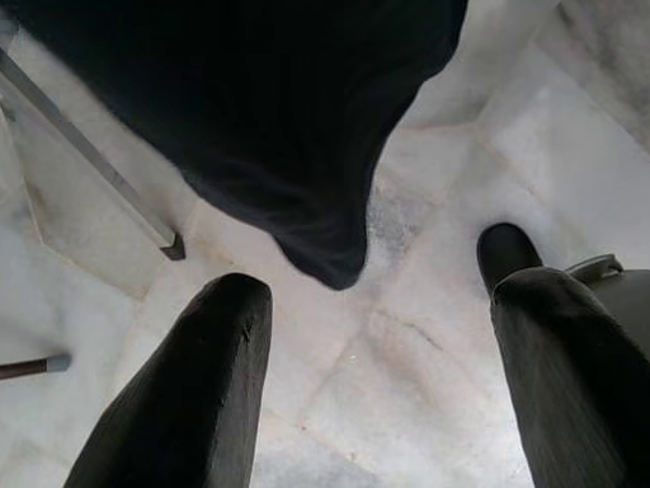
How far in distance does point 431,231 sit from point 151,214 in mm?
345

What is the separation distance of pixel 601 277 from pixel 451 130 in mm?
348

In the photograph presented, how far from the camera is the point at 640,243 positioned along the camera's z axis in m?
0.596

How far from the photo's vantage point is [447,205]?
2.078 feet

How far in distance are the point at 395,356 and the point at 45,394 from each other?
0.530 m

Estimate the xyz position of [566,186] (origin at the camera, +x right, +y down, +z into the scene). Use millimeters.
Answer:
(291, -69, 606)

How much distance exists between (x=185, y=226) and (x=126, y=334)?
18.3 cm

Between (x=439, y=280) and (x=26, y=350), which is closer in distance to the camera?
(x=439, y=280)

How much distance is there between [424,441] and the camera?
0.664 meters

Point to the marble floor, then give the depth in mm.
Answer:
(381, 392), 668 mm

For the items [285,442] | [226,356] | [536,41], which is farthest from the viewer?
[285,442]

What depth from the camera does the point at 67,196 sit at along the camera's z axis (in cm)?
73.2

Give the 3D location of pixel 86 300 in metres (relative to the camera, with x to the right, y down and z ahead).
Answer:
(-0.338, 0.081, 0.743)

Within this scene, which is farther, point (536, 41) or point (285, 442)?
point (285, 442)

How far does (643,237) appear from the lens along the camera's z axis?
23.41 inches

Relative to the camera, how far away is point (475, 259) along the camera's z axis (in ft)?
2.076

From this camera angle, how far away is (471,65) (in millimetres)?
615

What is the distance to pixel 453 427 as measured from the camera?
0.655 meters
